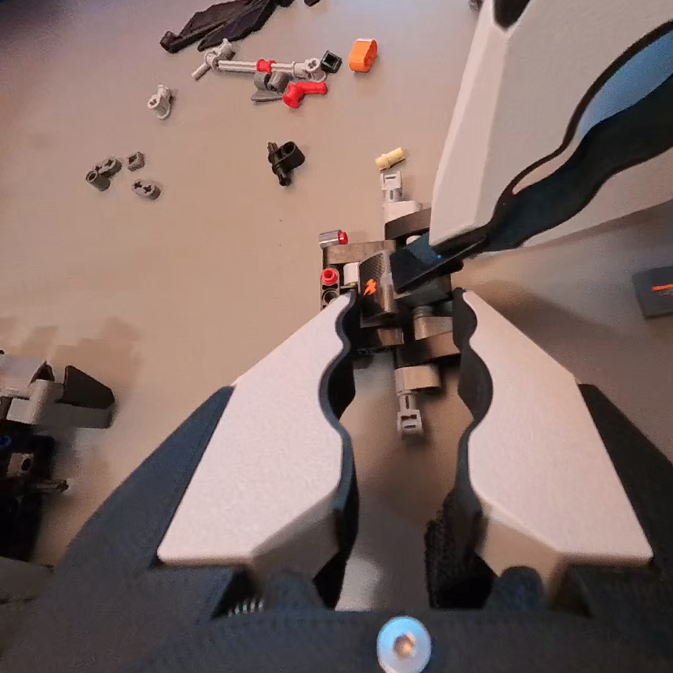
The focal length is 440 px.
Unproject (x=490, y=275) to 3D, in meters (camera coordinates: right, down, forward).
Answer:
(0.058, -0.022, 0.155)

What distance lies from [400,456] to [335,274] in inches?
2.68

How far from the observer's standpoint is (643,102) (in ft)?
0.287

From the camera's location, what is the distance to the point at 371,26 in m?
0.217

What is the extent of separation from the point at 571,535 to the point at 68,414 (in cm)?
18.7

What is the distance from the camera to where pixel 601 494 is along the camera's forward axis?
6.4 centimetres

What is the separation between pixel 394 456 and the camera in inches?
5.93

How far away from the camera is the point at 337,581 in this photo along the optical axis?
14.5cm

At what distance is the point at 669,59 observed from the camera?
0.283ft

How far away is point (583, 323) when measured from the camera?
137mm

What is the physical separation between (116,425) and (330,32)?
0.211 metres

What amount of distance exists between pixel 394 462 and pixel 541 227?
9.0 centimetres

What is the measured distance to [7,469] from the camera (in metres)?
0.200

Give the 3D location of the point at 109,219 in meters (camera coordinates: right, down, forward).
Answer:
(-0.111, -0.059, 0.246)

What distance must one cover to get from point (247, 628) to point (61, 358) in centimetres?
21.1

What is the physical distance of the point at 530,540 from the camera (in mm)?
60

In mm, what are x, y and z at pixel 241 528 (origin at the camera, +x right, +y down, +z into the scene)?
(-13, 29, 69)

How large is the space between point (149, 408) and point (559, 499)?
17.5 cm
